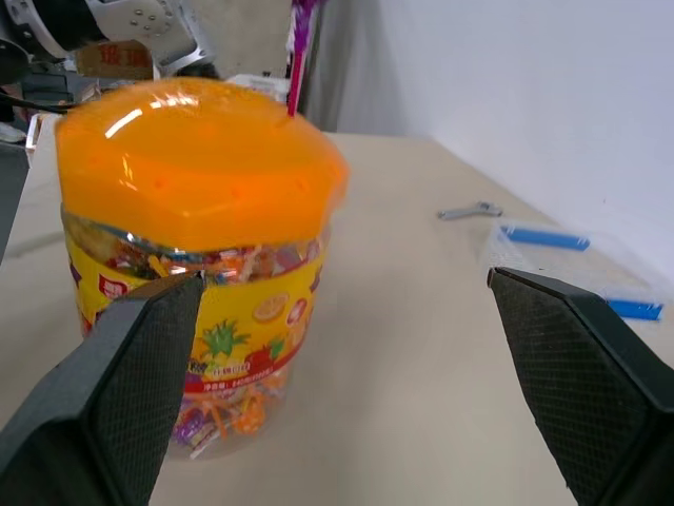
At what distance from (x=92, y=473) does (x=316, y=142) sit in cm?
16.1

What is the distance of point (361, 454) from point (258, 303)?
0.461 feet

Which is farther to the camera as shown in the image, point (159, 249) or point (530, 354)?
point (159, 249)

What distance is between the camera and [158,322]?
75 mm

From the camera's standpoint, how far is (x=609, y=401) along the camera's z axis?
6.2 centimetres

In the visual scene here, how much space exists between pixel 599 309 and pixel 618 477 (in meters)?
0.026

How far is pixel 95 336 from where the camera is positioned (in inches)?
2.62

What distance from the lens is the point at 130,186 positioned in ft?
0.486

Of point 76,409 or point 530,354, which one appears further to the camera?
point 530,354

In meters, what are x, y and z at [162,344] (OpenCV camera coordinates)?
(-0.031, 0.017, 0.076)

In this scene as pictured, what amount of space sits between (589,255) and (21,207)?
694 millimetres

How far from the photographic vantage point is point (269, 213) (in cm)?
15.8

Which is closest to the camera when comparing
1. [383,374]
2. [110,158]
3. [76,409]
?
[76,409]

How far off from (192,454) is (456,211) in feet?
1.606

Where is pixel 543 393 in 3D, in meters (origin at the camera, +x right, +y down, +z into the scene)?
(0.040, 0.027, 0.078)

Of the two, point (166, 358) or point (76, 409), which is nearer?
point (76, 409)

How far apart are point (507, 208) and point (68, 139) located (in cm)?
65.9

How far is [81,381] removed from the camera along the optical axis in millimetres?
58

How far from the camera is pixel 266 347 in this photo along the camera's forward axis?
0.200 metres

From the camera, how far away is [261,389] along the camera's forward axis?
22.9 centimetres

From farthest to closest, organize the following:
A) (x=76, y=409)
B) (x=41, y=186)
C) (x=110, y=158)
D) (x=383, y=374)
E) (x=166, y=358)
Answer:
(x=41, y=186) > (x=383, y=374) > (x=110, y=158) > (x=166, y=358) > (x=76, y=409)

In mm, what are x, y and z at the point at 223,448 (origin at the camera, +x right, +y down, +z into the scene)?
(-64, 116, 245)

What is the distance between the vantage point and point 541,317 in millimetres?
80
